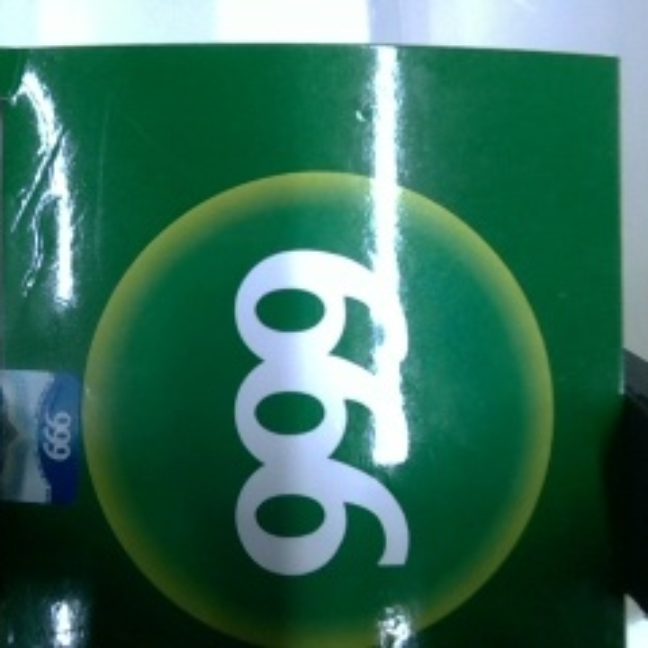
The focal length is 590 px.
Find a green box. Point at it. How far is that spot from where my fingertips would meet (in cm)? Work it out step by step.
Where the fingertips would meet: at (288, 357), depth ≈ 11.2 cm
Green box: at (311, 220), depth ≈ 7.2 cm
Ahead = object depth - fingertip depth = 7.2 - 11.2 = -4.0 cm
Right of the fingertips ≈ 0.0 cm
Down from the fingertips ≈ -1.9 cm
Total distance = √(ahead² + right² + down²) = √((-4.0)² + 0.0² + (-1.9)²) = 4.4 cm
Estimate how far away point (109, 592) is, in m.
0.07
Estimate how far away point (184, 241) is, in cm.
7.2
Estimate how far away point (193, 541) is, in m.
0.07
